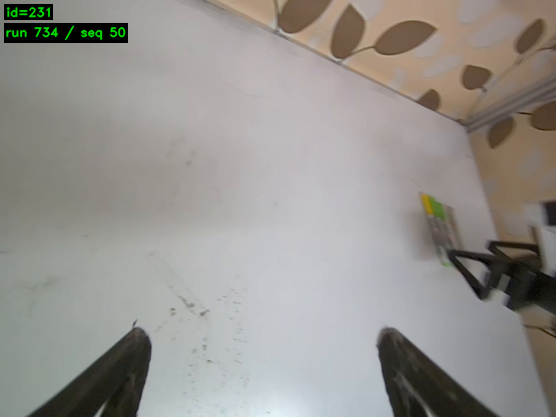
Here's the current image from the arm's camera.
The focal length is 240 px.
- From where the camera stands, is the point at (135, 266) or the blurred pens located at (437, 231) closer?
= point at (135, 266)
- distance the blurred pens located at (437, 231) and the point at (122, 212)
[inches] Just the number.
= 22.6
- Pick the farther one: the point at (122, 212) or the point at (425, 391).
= point at (122, 212)
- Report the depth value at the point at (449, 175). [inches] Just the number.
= 24.1
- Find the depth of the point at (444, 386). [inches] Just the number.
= 2.6
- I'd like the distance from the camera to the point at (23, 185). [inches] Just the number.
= 8.1
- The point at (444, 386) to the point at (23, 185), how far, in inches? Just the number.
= 12.7
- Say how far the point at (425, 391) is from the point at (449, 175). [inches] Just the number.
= 26.6
